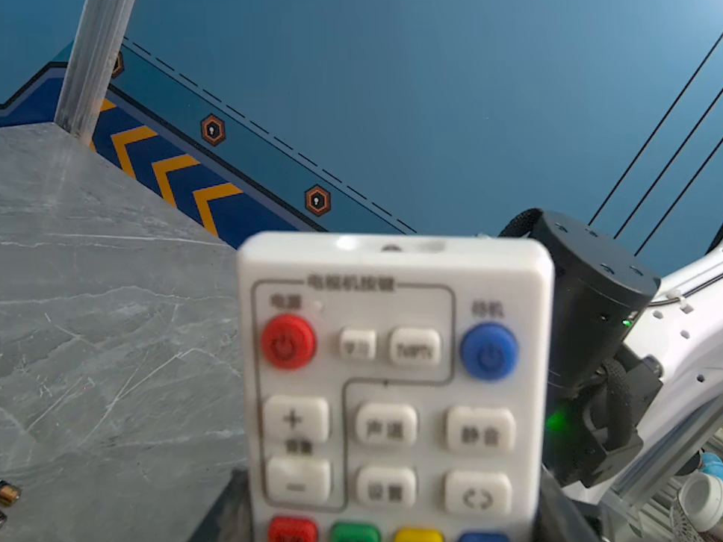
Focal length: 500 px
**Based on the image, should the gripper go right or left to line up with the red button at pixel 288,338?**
left

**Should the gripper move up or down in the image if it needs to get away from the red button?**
down

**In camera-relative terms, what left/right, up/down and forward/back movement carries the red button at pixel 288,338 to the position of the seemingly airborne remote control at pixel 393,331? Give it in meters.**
0.016 to the right, 0.001 up, 0.000 forward

